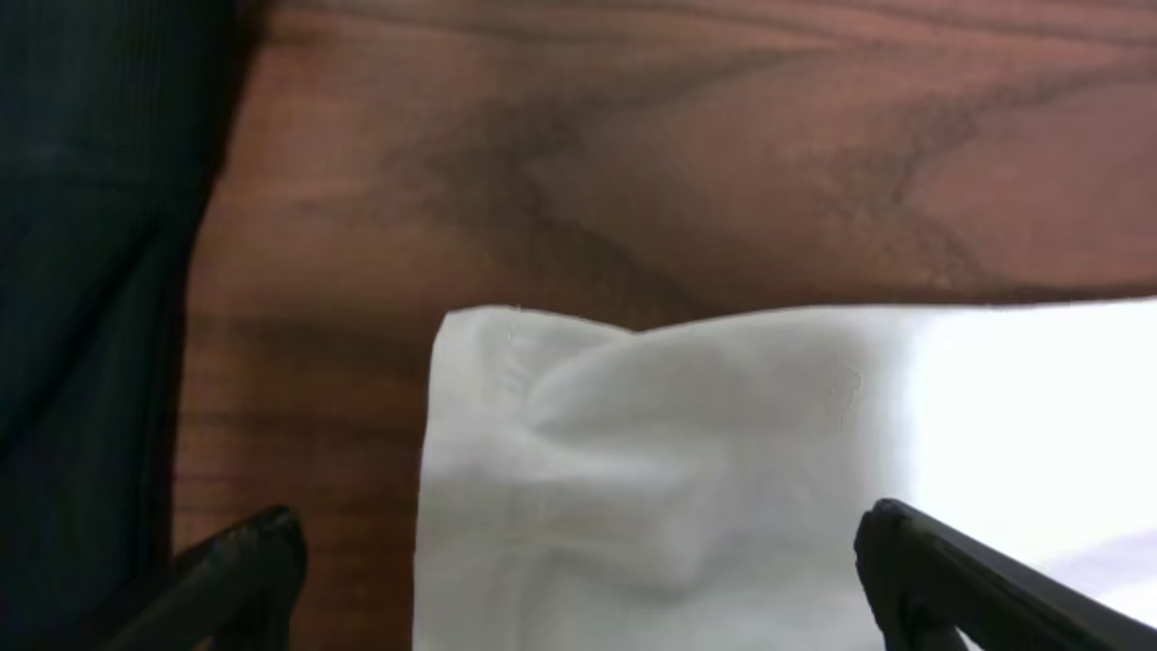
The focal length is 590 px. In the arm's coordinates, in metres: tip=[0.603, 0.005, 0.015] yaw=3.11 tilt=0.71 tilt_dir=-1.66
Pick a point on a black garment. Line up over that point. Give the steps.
Black garment: at (114, 64)
Going straight down, the gripper lands at: (572, 524)
Error right in the image ≈ -0.092 m
Error up in the image ≈ 0.085 m
Image right, in the arm's axes = (cos(yaw), sin(yaw)) = (cos(3.11), sin(3.11)) = (-1.000, 0.032)
Image up, in the arm's axes = (-sin(yaw), cos(yaw)) = (-0.032, -1.000)
Move = error right · image right + error up · image up = -0.092 · (-1.000, 0.032) + 0.085 · (-0.032, -1.000) = (0.089, -0.088) m
Goal = tip + move = (0.603, 0.005) + (0.089, -0.088) = (0.692, -0.083) m
Length of the move = √(0.089² + (-0.088)²) = 0.125 m
Lined up before the move (within 0.02 m)? 0.125 ≥ 0.02, so no
